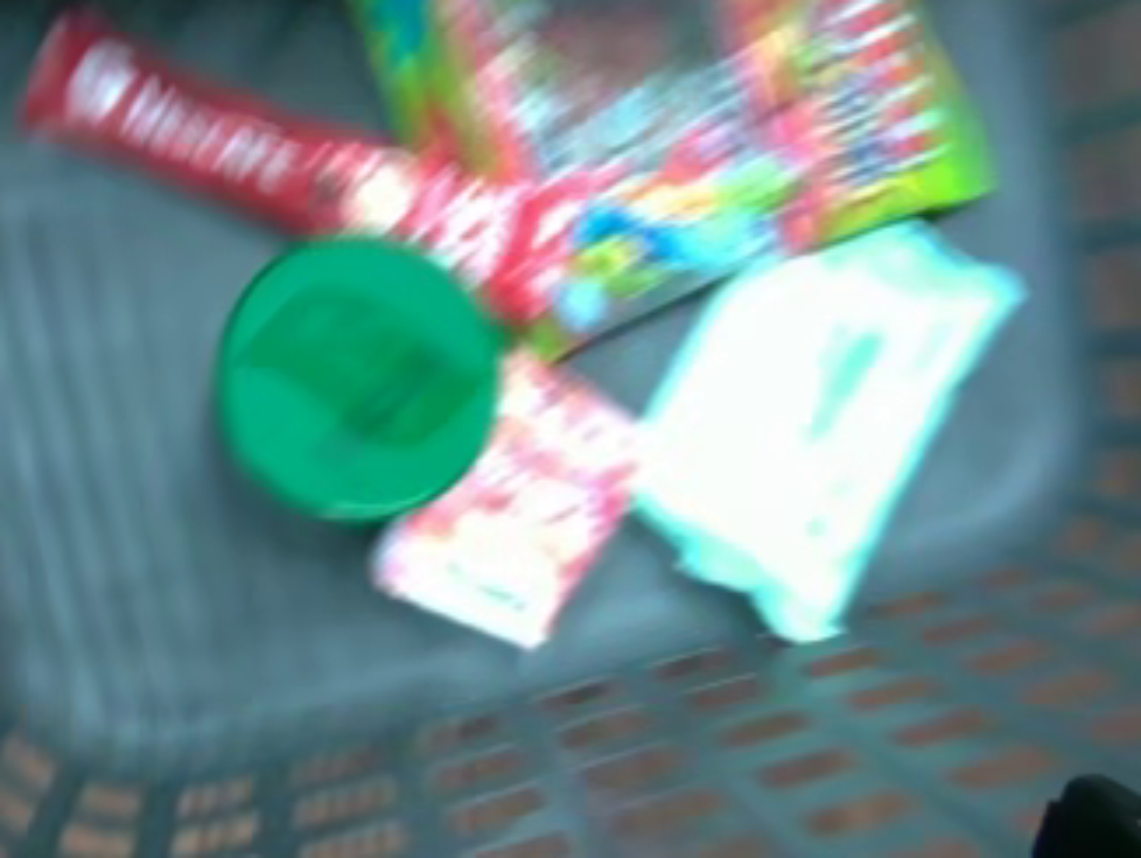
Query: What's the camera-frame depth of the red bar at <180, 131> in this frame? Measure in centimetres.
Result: 31.1 centimetres, roughly.
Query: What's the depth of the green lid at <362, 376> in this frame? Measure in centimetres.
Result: 25.6 centimetres, roughly.
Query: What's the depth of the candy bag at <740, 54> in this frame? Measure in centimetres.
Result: 31.9 centimetres, roughly.
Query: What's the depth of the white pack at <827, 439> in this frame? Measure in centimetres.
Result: 33.7 centimetres, roughly.
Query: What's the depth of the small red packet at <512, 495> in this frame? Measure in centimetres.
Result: 31.5 centimetres, roughly.
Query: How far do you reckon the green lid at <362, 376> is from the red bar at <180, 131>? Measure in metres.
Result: Looks like 0.105 metres.
